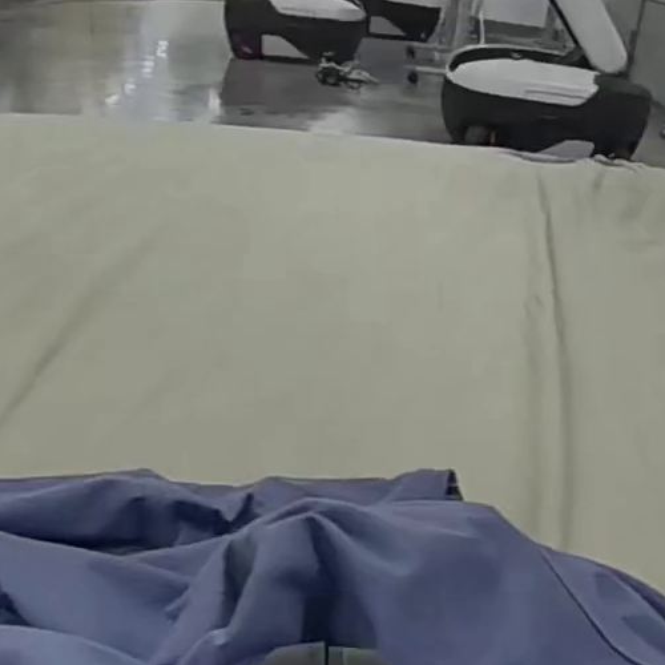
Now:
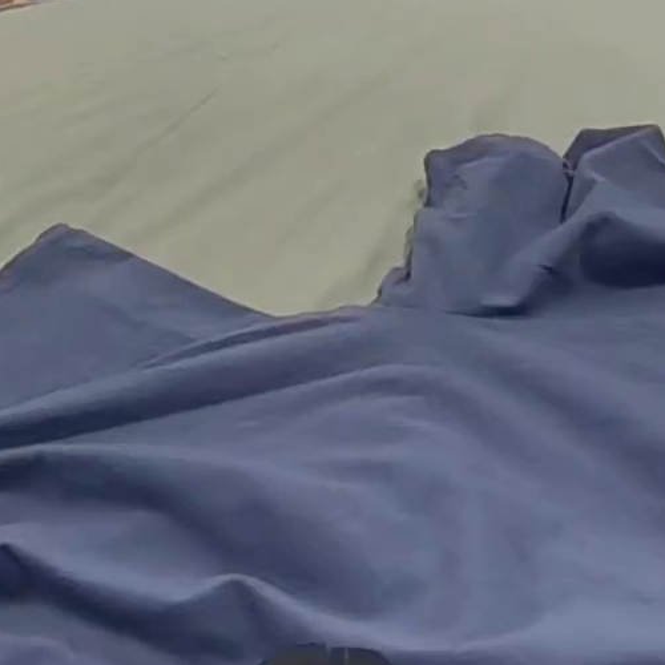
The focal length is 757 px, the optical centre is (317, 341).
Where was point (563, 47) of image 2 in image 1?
[212, 207]
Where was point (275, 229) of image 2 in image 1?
out of view
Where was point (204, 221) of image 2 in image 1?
out of view
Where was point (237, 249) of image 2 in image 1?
out of view
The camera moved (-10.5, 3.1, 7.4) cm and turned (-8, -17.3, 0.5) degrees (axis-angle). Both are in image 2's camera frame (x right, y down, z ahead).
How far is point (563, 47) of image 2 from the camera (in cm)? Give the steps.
Match in image 1: (212, 207)
Lens distortion: too large to triangulate
Depth ~ 61.5 cm
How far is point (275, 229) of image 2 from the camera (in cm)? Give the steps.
Match in image 1: out of view, so can't triangulate
Depth ~ 39.7 cm
